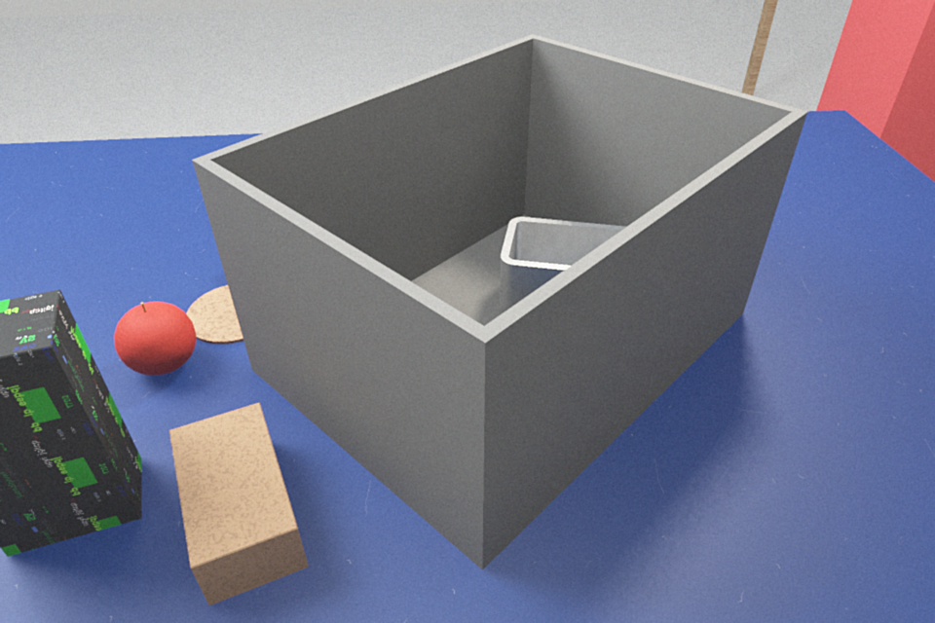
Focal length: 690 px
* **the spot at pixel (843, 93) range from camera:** 167cm
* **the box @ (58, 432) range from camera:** 46cm
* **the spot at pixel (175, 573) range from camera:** 49cm
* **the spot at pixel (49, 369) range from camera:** 42cm
